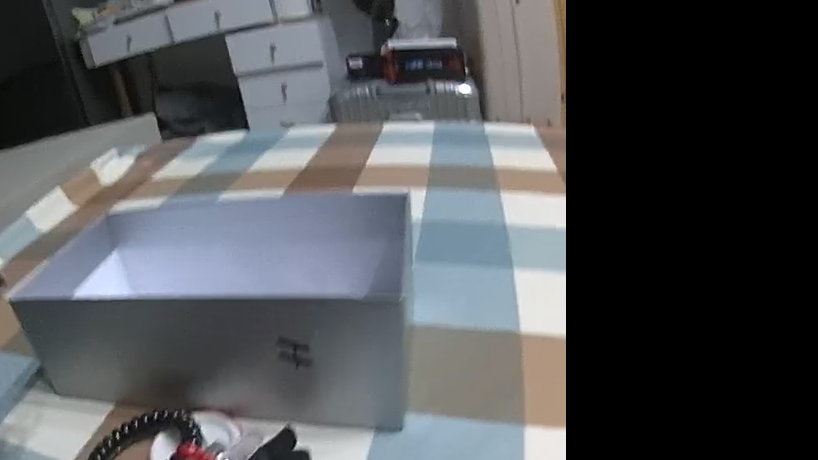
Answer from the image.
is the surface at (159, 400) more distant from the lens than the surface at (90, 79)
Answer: no
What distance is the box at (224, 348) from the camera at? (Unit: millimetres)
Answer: It's about 186mm away.
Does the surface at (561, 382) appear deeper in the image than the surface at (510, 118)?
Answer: no
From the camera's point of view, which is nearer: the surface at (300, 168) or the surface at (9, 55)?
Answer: The surface at (300, 168) is in front.
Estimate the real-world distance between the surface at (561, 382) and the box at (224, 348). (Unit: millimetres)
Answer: Straight line: 153mm.
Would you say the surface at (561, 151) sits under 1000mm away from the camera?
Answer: yes
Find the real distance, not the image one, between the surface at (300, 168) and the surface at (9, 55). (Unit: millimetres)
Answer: Roughly 1969mm.
